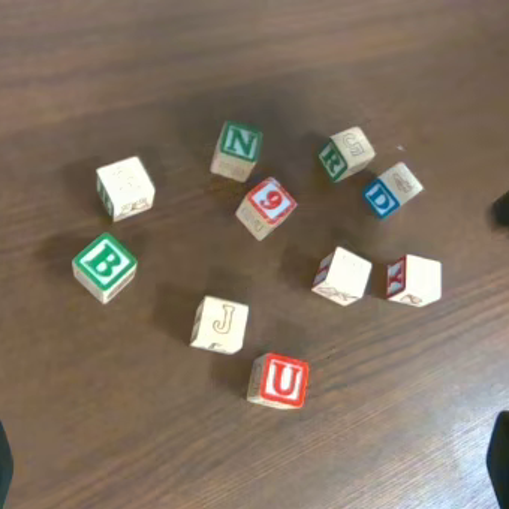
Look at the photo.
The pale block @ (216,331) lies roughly 22.3 cm from the fingertips.
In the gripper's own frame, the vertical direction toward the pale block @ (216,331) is down.
